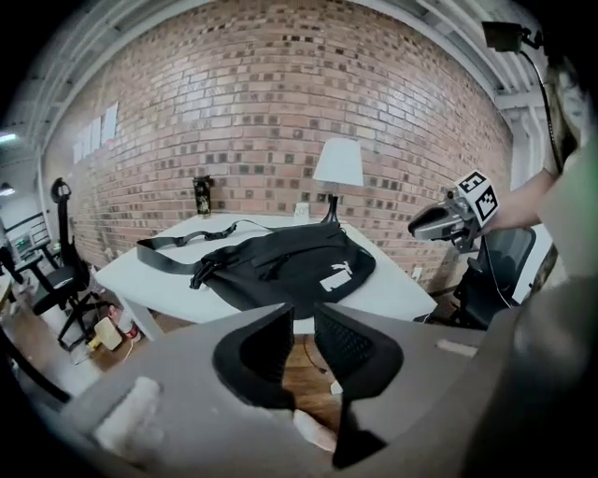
Question: How much more depth does the dark bottle at pixel <202, 196> have than the point at <345, 148>?
[A] 227 millimetres
[B] 842 millimetres
[C] 437 millimetres
[D] 118 millimetres
Answer: D

Question: How much more depth does the point at <206, 119> have than the point at <360, 359>?
[A] 1408 millimetres
[B] 459 millimetres
[C] 804 millimetres
[D] 2464 millimetres
Answer: B

Question: How much more depth does the point at <403, 226> have than the point at <315, 126>?
[A] 228 millimetres
[B] 121 millimetres
Answer: A

Question: How much more depth does the point at <338, 111> have than the point at <335, 259>?
[A] 519 millimetres
[B] 1071 millimetres
[C] 122 millimetres
[D] 252 millimetres
Answer: D

Question: how far the point at <403, 226> from the dark bottle at pixel <202, 196>
[A] 586 millimetres
[B] 1170 millimetres
Answer: B

Question: how far is the point at <206, 119> from the point at <315, 126> in real life
[A] 2329 millimetres
[B] 1134 millimetres
[C] 269 millimetres
[D] 552 millimetres
Answer: D

